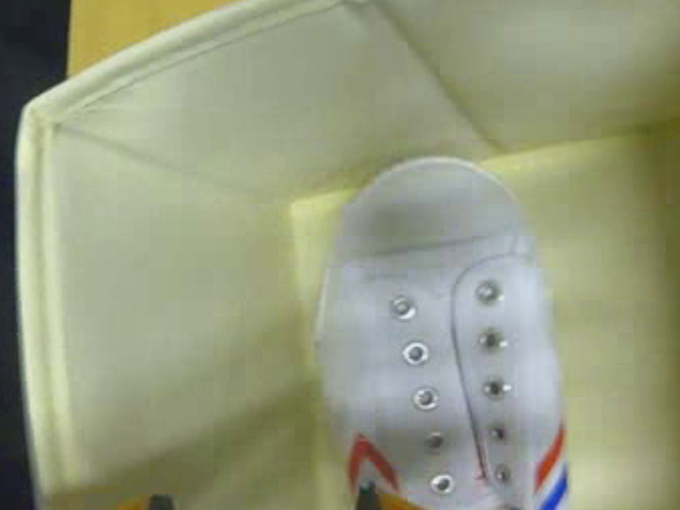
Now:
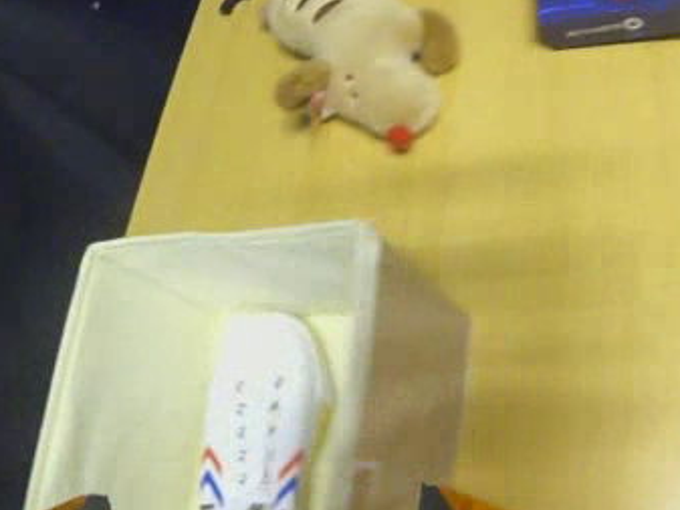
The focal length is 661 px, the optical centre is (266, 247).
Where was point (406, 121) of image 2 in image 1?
out of view
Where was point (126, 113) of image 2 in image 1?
[12, 4]
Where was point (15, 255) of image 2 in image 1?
out of view
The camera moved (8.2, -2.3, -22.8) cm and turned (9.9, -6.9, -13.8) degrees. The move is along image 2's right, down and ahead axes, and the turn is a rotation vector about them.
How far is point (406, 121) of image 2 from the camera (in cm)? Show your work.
Match in image 1: out of view, so can't triangulate
Depth by eye ~ 49.2 cm
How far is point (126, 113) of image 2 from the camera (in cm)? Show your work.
Match in image 1: (12, 4)
Lens distortion: too large to triangulate
Depth by eye ~ 109.0 cm
